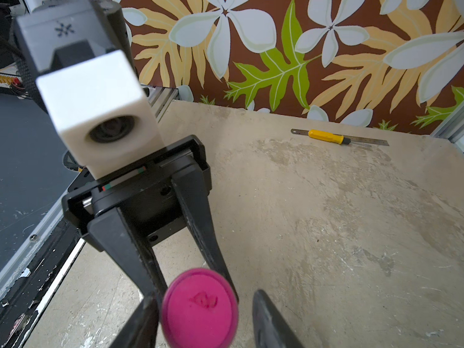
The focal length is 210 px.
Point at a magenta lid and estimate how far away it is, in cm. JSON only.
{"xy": [200, 314], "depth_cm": 8.7}
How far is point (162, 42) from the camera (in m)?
0.545
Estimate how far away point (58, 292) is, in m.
0.285
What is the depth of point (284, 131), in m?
0.509
